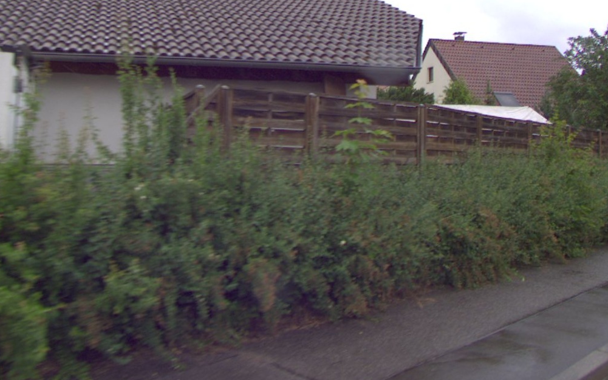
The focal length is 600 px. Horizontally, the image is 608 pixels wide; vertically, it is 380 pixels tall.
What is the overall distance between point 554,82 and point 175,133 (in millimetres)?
17706

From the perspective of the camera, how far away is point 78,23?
756 cm

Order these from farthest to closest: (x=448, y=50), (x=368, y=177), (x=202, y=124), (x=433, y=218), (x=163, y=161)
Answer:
(x=448, y=50) → (x=433, y=218) → (x=368, y=177) → (x=202, y=124) → (x=163, y=161)

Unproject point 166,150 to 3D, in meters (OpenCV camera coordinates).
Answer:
(-1.13, -0.31, 4.87)

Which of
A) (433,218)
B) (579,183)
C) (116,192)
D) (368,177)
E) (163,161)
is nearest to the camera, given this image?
(116,192)

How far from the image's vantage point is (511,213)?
7531mm

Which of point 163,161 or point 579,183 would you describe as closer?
point 163,161

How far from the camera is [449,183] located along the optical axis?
6.79 m

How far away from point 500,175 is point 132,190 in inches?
215

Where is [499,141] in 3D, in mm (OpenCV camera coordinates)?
(2955, -741, 9736)

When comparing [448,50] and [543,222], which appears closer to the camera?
[543,222]

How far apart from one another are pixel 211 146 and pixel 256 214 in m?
0.84

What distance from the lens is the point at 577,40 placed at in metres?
18.9

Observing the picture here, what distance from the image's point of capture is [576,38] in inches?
748

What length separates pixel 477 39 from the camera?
4034cm

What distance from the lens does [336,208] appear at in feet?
17.1

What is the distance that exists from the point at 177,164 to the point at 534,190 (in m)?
4.85

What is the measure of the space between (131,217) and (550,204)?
5.70 metres

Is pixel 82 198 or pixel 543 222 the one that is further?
pixel 543 222

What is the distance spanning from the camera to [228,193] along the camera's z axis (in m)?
4.60

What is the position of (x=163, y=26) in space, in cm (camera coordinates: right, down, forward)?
(-194, -218, 803)

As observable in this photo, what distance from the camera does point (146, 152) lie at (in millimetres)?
4277

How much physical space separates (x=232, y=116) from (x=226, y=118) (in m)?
0.07
